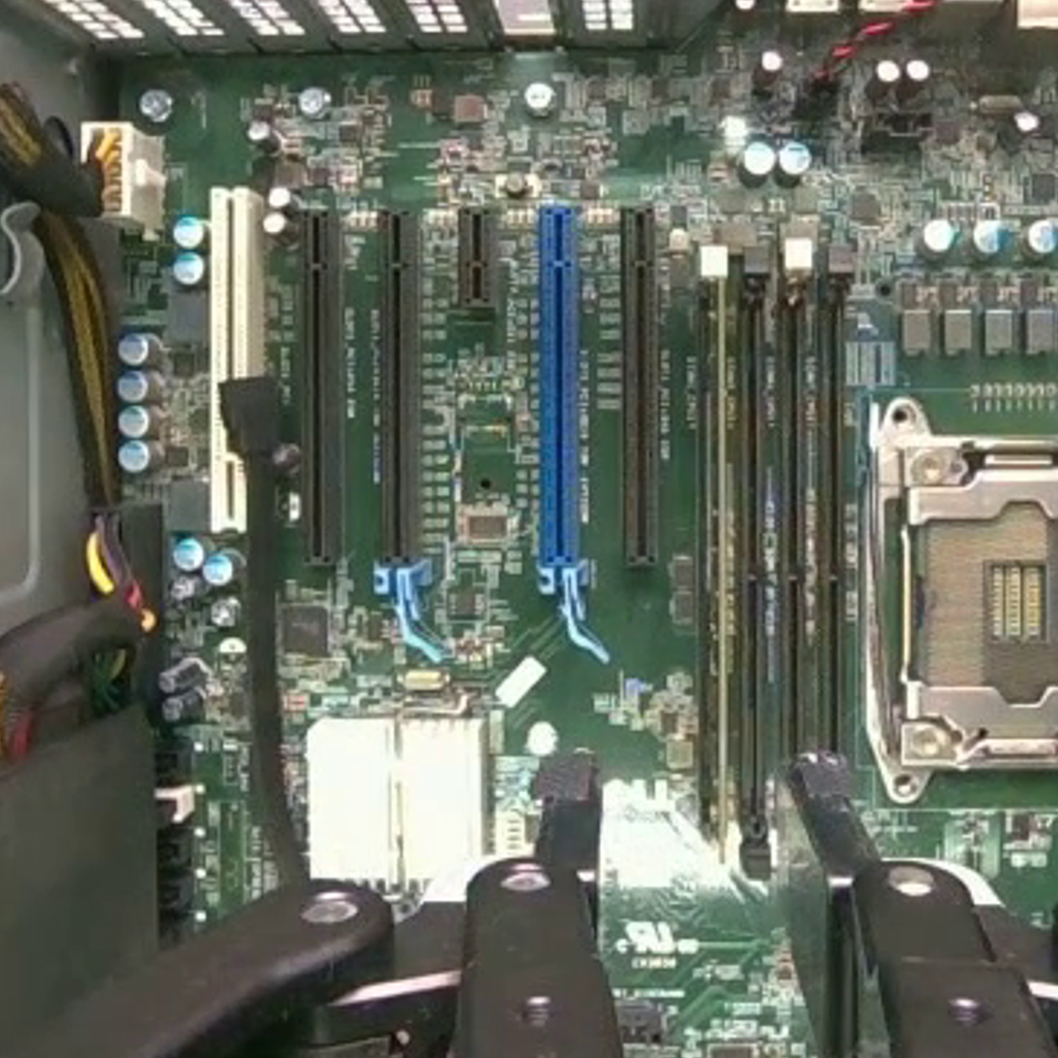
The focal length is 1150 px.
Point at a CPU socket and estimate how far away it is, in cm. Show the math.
Position in the image: (1015, 601)
Opposite edges: (1017, 439), (1017, 769)
Apparent size = 769 - 439 = 330 px
True size ≈ 8.3 cm
Depth = focal length × true size / apparent size = 1150 × 8.3 / 330 = 28.9 cm
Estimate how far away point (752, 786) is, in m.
0.290
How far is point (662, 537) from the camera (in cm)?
29.4
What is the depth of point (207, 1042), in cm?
7.9
